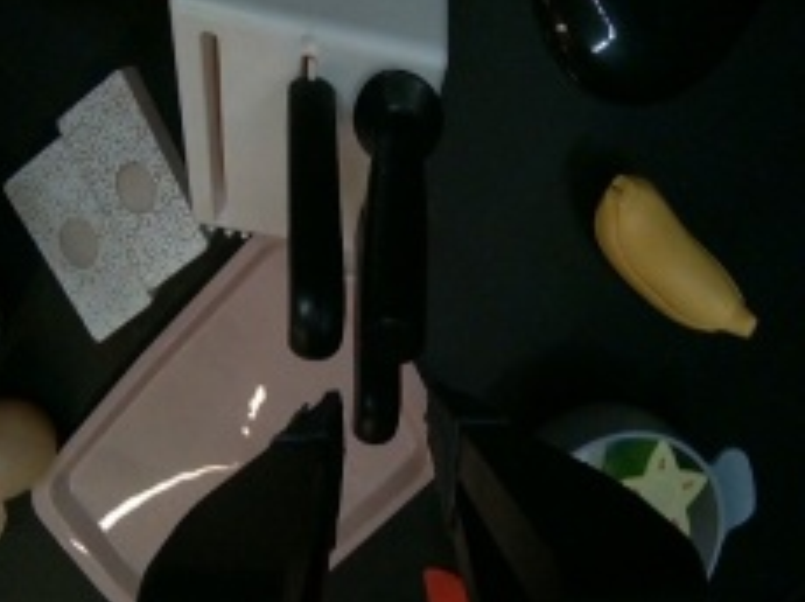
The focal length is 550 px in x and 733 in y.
- Which is farther from the spot the photo was taken from, the yellow banana or the pink tray?
- The pink tray
- how long is the thing, the yellow banana
Roughly is fine.
- 8 centimeters
